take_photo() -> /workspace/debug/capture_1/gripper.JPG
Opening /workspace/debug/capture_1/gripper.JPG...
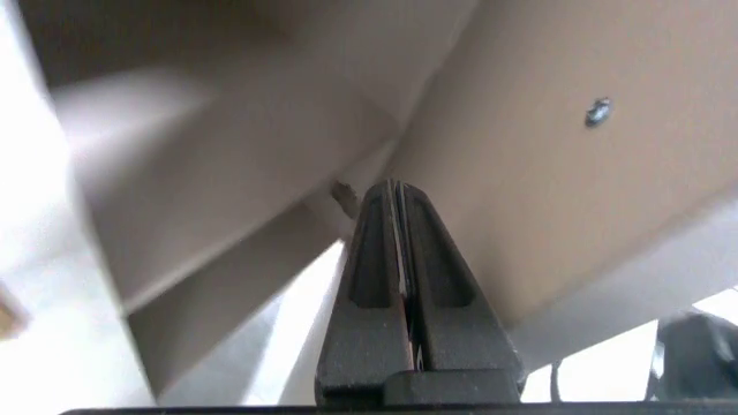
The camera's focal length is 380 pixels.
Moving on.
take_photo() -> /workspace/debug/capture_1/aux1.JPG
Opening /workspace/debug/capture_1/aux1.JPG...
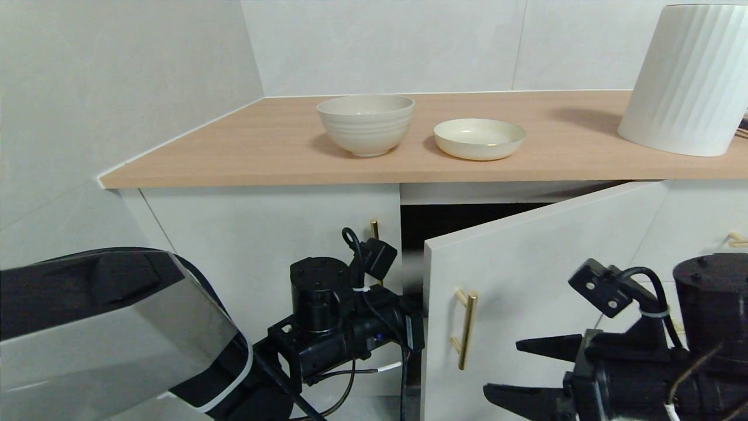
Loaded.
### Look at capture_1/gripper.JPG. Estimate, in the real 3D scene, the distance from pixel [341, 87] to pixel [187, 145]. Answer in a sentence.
Measured point to point, pixel [341, 87] and pixel [187, 145] are 231 millimetres apart.

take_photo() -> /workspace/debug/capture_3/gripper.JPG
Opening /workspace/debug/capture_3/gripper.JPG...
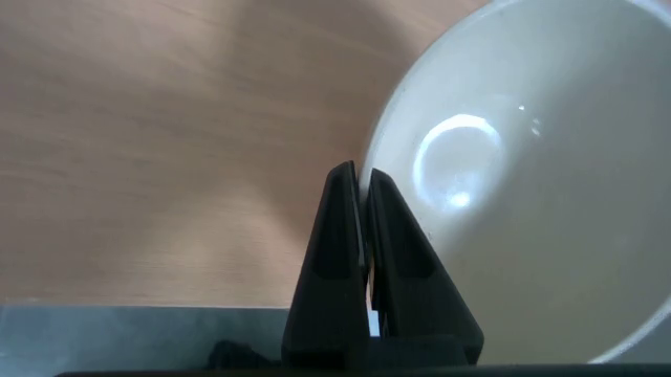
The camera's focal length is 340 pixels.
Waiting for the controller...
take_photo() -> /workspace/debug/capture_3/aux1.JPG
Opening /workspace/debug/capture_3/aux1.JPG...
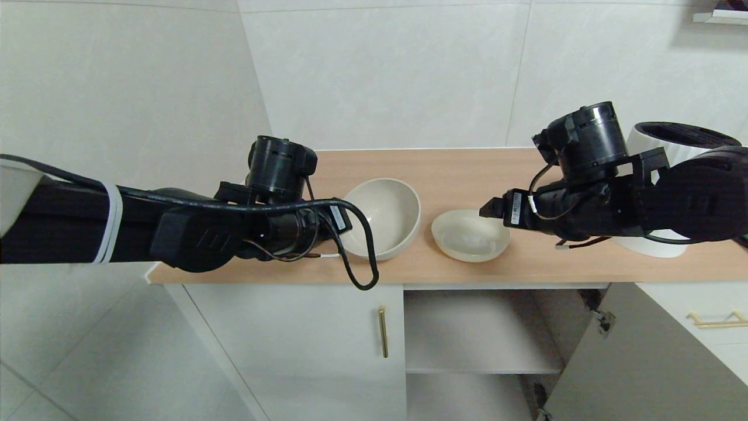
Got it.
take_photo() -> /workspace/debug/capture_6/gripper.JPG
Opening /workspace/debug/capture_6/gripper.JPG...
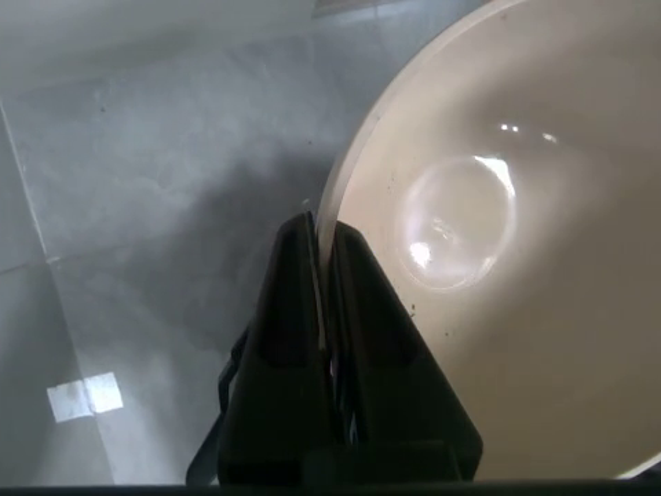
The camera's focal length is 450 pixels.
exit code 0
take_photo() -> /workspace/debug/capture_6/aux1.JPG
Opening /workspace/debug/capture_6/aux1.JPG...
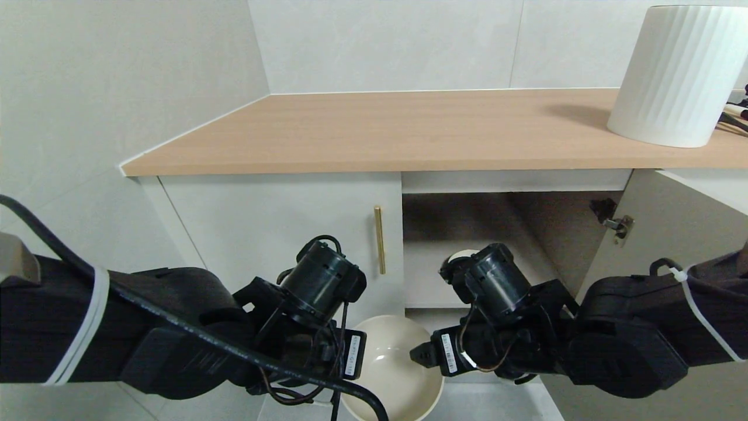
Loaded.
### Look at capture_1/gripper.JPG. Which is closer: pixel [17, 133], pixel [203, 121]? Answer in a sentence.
Between pixel [203, 121] and pixel [17, 133], the nearer to the camera turns out to be pixel [17, 133].

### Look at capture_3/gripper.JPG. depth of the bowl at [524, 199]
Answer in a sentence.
The bowl at [524, 199] has a depth from the camera of 160 millimetres.

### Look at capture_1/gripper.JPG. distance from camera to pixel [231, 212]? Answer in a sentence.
The estimated depth of pixel [231, 212] from the camera is 346 millimetres.

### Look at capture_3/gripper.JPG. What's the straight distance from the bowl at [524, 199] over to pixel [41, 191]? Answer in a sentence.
The direct distance between the bowl at [524, 199] and pixel [41, 191] works out to 196 millimetres.

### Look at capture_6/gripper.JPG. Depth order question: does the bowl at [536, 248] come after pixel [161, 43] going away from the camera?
no

